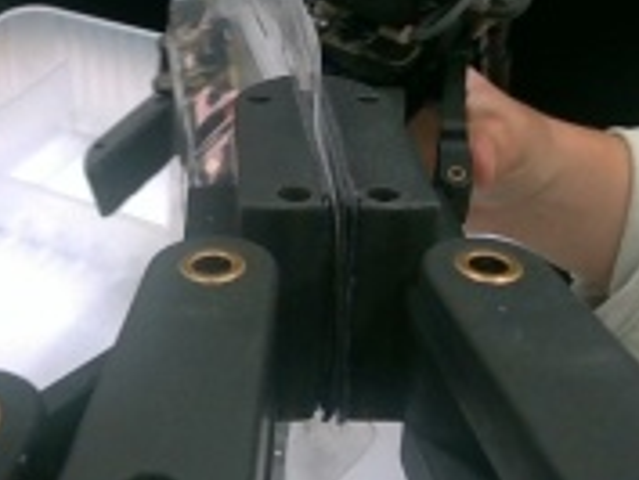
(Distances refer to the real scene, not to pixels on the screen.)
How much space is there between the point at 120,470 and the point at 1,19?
0.529 m

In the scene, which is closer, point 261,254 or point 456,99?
point 261,254

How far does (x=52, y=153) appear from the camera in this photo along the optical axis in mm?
542

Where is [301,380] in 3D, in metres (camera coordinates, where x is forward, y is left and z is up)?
(0.090, 0.002, -0.016)

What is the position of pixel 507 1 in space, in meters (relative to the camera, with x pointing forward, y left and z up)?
(0.262, -0.063, 0.080)

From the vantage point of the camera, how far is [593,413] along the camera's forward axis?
2.38 inches

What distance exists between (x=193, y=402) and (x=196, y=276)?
18 mm

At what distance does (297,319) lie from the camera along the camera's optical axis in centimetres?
8.8

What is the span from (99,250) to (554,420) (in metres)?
0.422

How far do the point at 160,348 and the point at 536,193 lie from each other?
0.911 ft

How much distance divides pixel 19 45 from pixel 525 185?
0.379 m

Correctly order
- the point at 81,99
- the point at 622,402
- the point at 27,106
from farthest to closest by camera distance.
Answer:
the point at 81,99 > the point at 27,106 > the point at 622,402

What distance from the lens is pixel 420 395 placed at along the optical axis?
0.087 metres

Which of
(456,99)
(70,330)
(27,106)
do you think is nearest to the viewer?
(456,99)

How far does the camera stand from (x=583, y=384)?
0.064m

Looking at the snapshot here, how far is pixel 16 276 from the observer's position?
45.1cm

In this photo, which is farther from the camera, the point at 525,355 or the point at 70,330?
the point at 70,330

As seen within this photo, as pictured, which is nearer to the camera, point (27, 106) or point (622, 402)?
point (622, 402)

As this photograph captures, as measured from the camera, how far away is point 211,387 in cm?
6.1

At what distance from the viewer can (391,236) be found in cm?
8.5

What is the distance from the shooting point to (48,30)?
0.533 m

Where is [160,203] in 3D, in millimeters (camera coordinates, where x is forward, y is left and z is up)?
(437, 90, 21)
